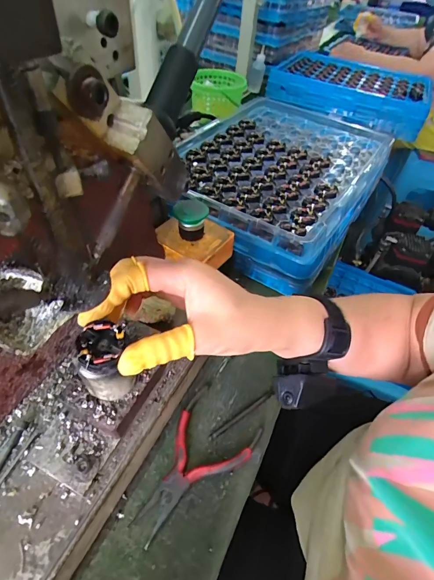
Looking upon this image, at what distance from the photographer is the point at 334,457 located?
0.39 meters

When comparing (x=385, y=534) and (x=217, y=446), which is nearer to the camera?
(x=385, y=534)

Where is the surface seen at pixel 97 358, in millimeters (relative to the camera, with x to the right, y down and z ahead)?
(-72, 41, 195)

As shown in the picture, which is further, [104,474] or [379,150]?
[379,150]

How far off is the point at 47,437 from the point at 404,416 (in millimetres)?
269

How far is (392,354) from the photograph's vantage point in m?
0.33

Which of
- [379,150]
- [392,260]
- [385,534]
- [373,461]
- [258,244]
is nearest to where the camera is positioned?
[385,534]

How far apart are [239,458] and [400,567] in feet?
0.41

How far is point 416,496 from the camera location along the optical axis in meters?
0.21

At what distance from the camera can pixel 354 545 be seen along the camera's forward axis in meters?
0.24

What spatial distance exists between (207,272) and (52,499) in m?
0.18

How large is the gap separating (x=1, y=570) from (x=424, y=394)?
30.9 centimetres

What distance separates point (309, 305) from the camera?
0.919ft

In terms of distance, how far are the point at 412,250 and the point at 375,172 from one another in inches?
14.39

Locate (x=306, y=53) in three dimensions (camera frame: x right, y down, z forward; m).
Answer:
(0.276, -0.726, 0.998)

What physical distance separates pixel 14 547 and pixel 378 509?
24.1cm

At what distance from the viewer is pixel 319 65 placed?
932mm

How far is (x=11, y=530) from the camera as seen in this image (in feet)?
0.67

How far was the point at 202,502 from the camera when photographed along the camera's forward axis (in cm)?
26.2

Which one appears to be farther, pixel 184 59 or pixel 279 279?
pixel 279 279

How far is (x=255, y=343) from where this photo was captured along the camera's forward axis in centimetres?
23.7

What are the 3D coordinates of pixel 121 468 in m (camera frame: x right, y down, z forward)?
(-0.068, 0.127, 0.231)

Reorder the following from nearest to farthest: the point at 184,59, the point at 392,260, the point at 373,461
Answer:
the point at 184,59
the point at 373,461
the point at 392,260
